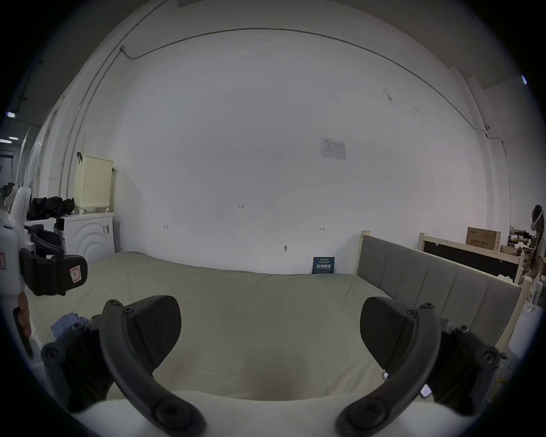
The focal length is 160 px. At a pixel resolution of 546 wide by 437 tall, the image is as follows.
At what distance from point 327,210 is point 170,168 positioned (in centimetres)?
127.9

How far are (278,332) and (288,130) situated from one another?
1.26m

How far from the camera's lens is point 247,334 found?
0.49 meters

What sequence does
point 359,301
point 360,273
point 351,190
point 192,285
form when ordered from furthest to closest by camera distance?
point 351,190
point 360,273
point 192,285
point 359,301

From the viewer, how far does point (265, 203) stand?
45.21 inches

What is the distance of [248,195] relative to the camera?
3.736 ft

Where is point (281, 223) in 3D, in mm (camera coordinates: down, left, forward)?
(35, -58, 1163)

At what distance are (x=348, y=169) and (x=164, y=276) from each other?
1.52 metres

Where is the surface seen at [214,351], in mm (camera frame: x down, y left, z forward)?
(423, 188, 381)

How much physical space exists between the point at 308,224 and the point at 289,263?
0.33 m

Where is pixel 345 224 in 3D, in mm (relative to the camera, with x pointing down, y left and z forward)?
(47, -569, 1183)

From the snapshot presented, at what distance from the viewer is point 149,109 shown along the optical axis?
102.8 centimetres

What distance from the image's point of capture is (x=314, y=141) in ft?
3.71

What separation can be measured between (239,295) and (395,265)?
33.75 inches

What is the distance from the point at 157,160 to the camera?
1083 millimetres

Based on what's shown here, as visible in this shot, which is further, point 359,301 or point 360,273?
point 360,273

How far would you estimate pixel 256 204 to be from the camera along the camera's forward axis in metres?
1.15

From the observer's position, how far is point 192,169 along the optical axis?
1.10 meters

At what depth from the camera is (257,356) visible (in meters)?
0.39

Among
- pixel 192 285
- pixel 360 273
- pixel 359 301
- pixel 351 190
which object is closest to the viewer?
pixel 359 301

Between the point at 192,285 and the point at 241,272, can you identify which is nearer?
the point at 192,285

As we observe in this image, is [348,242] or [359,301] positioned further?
[348,242]

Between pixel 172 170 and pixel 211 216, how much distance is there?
0.52m
